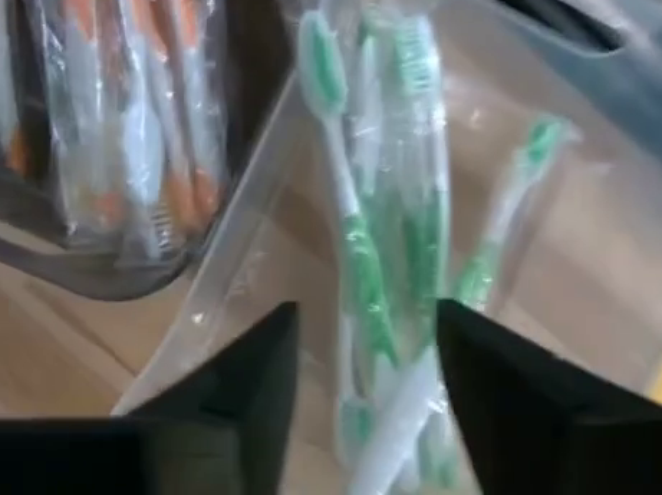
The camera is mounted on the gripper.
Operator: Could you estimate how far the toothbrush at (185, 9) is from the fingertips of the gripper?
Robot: Roughly 12.5 cm.
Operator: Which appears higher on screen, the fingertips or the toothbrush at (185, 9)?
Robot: The toothbrush at (185, 9).
